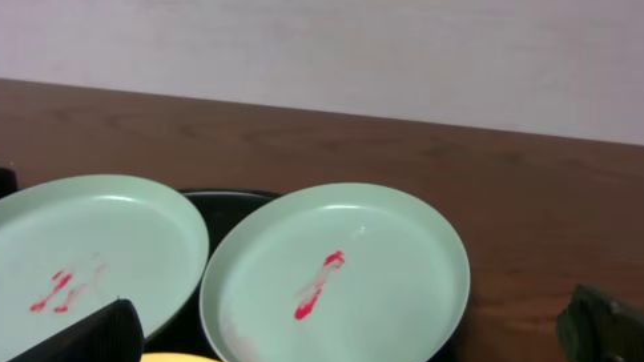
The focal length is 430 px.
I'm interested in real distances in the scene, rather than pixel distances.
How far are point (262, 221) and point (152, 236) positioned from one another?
89 mm

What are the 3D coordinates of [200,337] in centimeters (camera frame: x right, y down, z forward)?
(-8.0, 10.2, 28.9)

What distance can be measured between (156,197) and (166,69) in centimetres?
31.9

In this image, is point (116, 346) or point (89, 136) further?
point (89, 136)

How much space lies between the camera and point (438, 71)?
1.794 ft

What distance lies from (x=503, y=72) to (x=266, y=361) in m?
0.45

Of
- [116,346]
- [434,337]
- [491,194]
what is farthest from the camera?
[491,194]

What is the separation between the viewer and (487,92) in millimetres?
549

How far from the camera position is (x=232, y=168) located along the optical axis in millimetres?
479

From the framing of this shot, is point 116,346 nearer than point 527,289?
Yes

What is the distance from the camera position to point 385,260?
31.8 cm

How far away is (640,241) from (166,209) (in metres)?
0.42

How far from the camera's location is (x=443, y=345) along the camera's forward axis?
0.24 m

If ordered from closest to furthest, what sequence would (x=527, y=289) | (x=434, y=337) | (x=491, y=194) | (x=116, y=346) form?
(x=116, y=346) → (x=434, y=337) → (x=527, y=289) → (x=491, y=194)

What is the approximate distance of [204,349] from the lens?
282 millimetres

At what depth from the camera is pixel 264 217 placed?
351 mm

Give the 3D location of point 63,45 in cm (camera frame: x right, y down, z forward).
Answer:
(-38.7, -20.2, 65.3)

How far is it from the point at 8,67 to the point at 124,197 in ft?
1.62

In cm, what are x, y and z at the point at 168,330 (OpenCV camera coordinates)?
(-10.2, 9.9, 29.3)

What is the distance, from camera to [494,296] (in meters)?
0.32

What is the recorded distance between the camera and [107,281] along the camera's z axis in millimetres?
314

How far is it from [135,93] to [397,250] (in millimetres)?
520

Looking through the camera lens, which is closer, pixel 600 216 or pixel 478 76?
pixel 600 216
